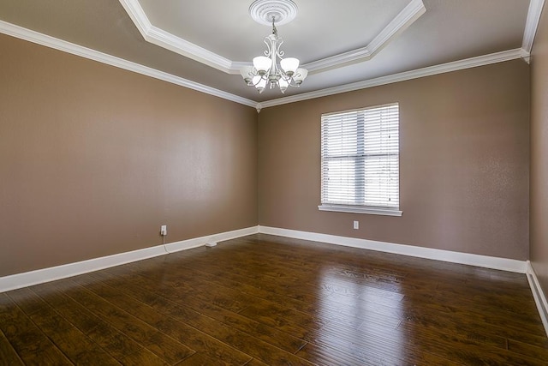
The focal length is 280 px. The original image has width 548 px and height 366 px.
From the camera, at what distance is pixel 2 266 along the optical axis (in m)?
2.69

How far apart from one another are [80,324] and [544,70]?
13.3ft

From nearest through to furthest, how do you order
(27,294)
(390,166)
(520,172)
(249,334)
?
(249,334) → (27,294) → (520,172) → (390,166)

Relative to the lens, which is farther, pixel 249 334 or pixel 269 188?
pixel 269 188

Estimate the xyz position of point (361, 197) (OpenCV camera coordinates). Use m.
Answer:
(1.37, 0.23, 4.42)

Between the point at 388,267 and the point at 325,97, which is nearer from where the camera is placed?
the point at 388,267

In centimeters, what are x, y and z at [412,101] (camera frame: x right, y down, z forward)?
(192, -113, 395)

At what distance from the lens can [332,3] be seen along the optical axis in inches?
101

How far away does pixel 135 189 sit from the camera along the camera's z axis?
12.3 ft

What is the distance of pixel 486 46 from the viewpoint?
3.15m

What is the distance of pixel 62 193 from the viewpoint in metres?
3.08

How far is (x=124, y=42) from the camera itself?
10.1 ft

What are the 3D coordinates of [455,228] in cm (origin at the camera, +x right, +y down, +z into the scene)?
(231, 58, 361)

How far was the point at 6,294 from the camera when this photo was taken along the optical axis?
2604mm

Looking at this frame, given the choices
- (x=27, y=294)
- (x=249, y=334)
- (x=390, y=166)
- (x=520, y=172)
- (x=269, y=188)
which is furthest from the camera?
(x=269, y=188)

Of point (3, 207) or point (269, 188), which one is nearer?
point (3, 207)

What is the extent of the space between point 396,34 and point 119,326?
3.57 m

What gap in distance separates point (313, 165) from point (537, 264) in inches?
122

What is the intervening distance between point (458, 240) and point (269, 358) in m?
3.06

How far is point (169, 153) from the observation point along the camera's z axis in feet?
13.6

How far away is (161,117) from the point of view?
404cm

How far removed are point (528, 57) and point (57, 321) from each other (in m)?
5.14

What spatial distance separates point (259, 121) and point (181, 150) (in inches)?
74.4
